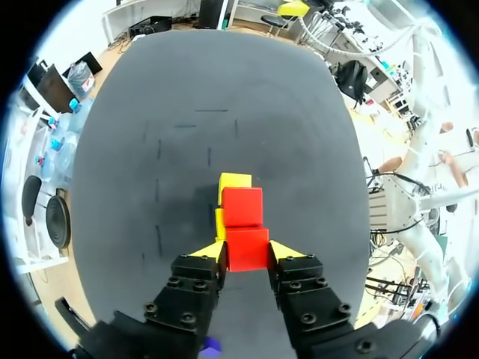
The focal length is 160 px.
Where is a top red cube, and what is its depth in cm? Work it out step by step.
Pixel: (242, 205)
Opposite edges: (222, 207), (262, 206)
Size in the image = sqrt((262 - 222)^2 + (207 - 206)^2) = 40 px
Actual size ≈ 2.9 cm
Depth = focal length * actual size / size in the image = 160 * 2.9 / 40 = 11.6 cm
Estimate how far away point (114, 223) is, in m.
0.18
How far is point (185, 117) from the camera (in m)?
0.24
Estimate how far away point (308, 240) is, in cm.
25.5
